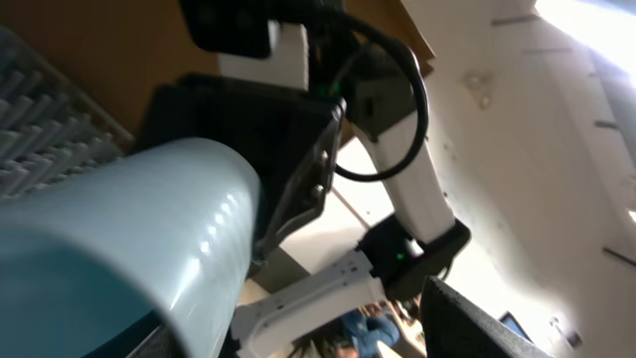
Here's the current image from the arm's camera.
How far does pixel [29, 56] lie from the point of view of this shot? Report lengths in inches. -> roughly 25.2 inches
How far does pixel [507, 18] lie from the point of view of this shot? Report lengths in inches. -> roughly 94.9 inches
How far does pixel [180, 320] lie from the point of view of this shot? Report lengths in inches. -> roughly 2.9 inches
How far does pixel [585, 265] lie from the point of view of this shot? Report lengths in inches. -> roughly 128.2 inches
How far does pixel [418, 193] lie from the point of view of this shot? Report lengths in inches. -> roughly 14.1 inches
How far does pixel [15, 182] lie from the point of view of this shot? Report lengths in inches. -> roughly 19.2 inches
